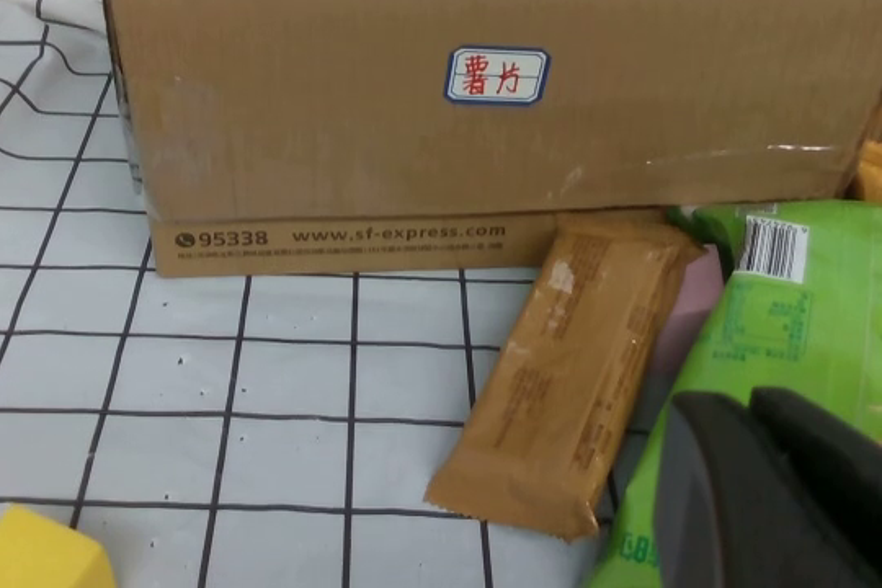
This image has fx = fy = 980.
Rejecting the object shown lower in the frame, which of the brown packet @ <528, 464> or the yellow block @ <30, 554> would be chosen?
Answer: the brown packet
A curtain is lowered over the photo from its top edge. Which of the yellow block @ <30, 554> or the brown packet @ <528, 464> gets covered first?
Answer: the brown packet
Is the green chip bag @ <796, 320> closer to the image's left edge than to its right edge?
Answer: no
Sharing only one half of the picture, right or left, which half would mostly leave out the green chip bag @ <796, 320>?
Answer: left
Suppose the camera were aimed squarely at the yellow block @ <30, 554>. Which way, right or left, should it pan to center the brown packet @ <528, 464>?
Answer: right
